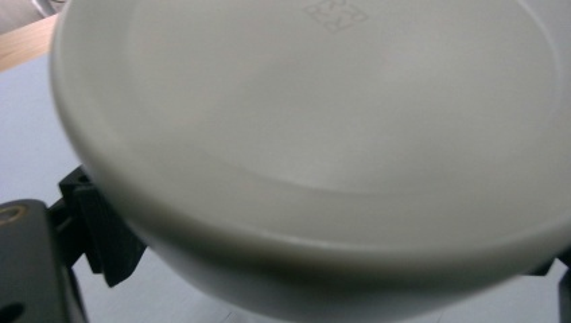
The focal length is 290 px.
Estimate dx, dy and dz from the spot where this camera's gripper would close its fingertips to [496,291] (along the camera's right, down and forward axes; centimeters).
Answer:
(12.5, 8.5, 7.1)

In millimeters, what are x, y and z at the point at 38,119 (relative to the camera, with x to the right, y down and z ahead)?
(-201, -35, 236)

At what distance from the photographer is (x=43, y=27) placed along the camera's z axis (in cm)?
32.8

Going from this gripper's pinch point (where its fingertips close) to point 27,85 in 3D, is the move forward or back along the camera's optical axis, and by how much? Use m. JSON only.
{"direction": "forward", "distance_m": 0.147}

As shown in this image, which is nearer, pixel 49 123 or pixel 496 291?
pixel 496 291

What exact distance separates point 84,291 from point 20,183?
0.321 ft

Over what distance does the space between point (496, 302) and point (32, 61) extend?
418 millimetres

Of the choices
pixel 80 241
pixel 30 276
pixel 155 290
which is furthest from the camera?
pixel 155 290

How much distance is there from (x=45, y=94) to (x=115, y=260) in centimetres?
24.8

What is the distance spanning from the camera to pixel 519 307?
0.575 ft

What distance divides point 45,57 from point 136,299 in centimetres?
25.6

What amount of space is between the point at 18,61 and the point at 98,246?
1.085 feet

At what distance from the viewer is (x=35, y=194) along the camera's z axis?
199 millimetres

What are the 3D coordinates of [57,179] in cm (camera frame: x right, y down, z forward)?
(-16.3, 1.3, 20.7)

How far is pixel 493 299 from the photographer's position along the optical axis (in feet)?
0.581

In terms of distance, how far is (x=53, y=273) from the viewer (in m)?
0.057

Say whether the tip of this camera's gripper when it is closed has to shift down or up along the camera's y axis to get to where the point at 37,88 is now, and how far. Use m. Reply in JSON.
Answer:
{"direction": "up", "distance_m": 0.060}

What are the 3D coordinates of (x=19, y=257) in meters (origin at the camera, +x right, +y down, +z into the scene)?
(-0.055, 0.020, 0.060)

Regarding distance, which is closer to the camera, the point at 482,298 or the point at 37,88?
the point at 482,298

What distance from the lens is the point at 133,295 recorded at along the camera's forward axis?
0.551 feet

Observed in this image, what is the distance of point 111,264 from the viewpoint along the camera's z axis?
0.080 m

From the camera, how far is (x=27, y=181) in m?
0.205

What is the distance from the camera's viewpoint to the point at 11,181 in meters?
0.204

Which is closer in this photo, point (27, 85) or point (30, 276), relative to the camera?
point (30, 276)

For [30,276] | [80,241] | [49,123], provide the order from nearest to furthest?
[30,276] → [80,241] → [49,123]

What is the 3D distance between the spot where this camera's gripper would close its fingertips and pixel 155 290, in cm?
13.0
